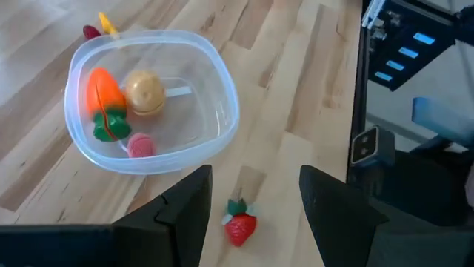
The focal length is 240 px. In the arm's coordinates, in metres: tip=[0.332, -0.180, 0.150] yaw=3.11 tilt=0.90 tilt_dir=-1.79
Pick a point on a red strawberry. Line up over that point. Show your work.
Red strawberry: at (239, 226)
Going straight down, the gripper lands at: (213, 233)
Gap right in the picture ≈ 0.024 m
Gap up in the picture ≈ 0.004 m
Picture right, in the arm's axes = (cos(yaw), sin(yaw)) = (cos(3.11), sin(3.11)) = (-1.000, 0.032)
Picture up, in the arm's axes = (-sin(yaw), cos(yaw)) = (-0.032, -1.000)
Move = gap right × picture right + gap up × picture up = 0.024 × (-1.000, 0.032) + 0.004 × (-0.032, -1.000) = (-0.024, -0.003) m
Goal = tip + move = (0.332, -0.180) + (-0.024, -0.003) = (0.308, -0.183) m
Length of the move = √((-0.024)² + (-0.003)²) = 0.024 m
Lined up before the move (within 0.02 m)? 0.024 ≥ 0.02, so no
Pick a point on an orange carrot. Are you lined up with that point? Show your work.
Orange carrot: at (104, 93)
Going straight down, the gripper lands at: (213, 233)
Gap right in the picture ≈ -0.128 m
Gap up in the picture ≈ 0.125 m
Picture right, in the arm's axes = (cos(yaw), sin(yaw)) = (cos(3.11), sin(3.11)) = (-1.000, 0.032)
Picture up, in the arm's axes = (-sin(yaw), cos(yaw)) = (-0.032, -1.000)
Move = gap right × picture right + gap up × picture up = -0.128 × (-1.000, 0.032) + 0.125 × (-0.032, -1.000) = (0.124, -0.129) m
Goal = tip + move = (0.332, -0.180) + (0.124, -0.129) = (0.456, -0.309) m
Length of the move = √(0.124² + (-0.129)²) = 0.179 m
Lined up (within 0.02 m)? 0.179 ≥ 0.02, so no
